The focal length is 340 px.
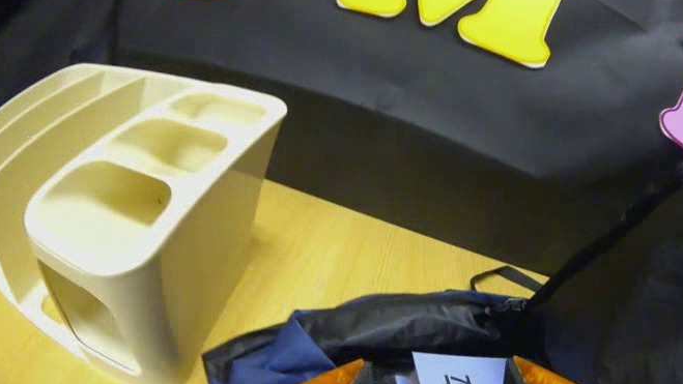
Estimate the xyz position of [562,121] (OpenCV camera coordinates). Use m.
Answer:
(0.297, -0.125, 0.376)

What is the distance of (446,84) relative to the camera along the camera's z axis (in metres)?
0.433

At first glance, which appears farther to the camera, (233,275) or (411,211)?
(411,211)

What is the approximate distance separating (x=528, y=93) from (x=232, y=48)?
47.9 centimetres

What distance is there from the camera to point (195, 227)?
7.69 inches

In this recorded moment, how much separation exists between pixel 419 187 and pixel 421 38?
26.1 centimetres

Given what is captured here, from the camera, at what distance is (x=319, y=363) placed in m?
0.191

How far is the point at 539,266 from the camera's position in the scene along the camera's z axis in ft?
1.576

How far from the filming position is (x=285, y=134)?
0.514 metres

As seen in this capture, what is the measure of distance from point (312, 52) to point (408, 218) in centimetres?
34.1

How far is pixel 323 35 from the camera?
1.518 ft

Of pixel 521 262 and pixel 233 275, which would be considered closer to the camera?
pixel 233 275

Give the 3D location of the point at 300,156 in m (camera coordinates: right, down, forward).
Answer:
(-0.068, -0.064, 0.522)

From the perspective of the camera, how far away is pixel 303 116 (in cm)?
49.7

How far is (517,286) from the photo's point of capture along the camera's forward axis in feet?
1.395

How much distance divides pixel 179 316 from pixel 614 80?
58.3 cm

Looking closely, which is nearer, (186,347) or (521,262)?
(186,347)

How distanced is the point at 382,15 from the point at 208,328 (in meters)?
0.501

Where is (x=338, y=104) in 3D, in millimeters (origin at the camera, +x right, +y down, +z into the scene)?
(-11, -149, 479)

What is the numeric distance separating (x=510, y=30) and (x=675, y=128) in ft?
1.013

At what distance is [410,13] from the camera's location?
425mm
